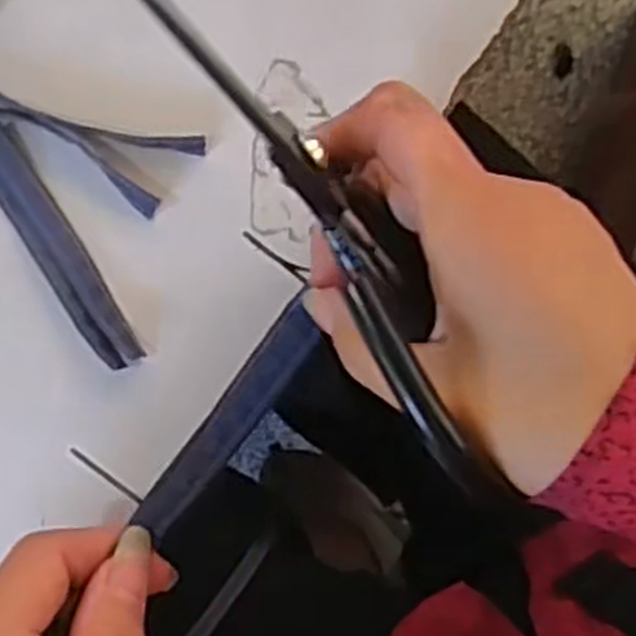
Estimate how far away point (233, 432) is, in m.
0.299
